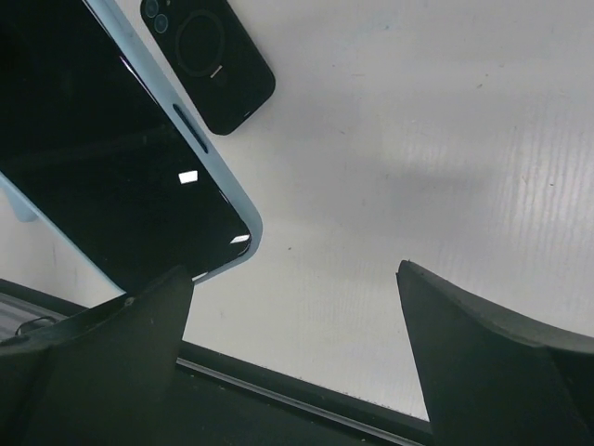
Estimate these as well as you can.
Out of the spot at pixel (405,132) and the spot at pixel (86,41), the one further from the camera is the spot at pixel (405,132).
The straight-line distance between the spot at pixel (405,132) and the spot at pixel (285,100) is 10.0 cm.
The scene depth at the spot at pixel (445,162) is 25.4 cm.
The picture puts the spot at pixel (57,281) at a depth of 46.5 cm.
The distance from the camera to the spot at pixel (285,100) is 29.4 cm.
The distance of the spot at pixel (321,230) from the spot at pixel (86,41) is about 22.5 cm.
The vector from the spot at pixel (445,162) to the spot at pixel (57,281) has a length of 48.0 cm.
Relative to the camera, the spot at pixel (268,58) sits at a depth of 29.4 cm.
